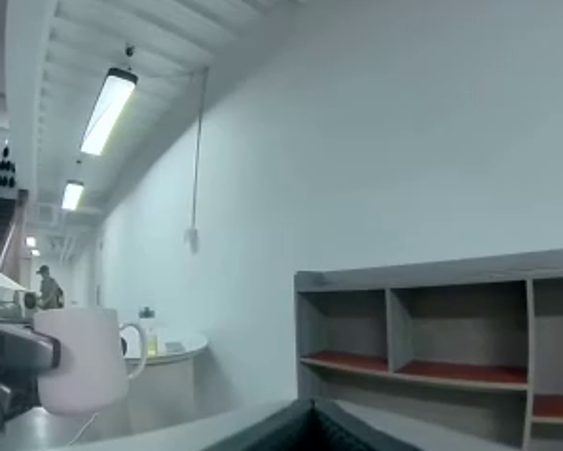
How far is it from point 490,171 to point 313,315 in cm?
67.1

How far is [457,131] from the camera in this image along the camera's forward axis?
2.299 feet

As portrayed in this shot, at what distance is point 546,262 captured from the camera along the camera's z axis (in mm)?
482

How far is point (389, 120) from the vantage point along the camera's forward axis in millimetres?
871

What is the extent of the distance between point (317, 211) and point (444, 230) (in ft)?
1.532

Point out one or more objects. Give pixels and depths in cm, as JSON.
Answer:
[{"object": "shelf", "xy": [486, 342], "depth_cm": 55.6}, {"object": "cup", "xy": [86, 355], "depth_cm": 19.6}]

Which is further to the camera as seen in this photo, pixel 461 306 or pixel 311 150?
pixel 311 150

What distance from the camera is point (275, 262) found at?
1.167 m

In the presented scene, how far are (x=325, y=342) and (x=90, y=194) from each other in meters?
4.928

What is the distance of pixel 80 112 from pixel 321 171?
2.628 metres

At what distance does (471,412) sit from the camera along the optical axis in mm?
536

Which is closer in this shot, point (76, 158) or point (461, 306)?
point (461, 306)

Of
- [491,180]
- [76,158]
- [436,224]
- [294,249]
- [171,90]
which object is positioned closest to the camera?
[491,180]

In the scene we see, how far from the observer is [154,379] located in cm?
99.0

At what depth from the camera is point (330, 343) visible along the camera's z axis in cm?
89.6

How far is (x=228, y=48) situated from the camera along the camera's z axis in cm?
186.1

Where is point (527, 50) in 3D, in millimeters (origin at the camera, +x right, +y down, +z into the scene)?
(651, -505, 565)

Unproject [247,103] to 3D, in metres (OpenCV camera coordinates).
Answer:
(-0.192, -0.672, 1.538)
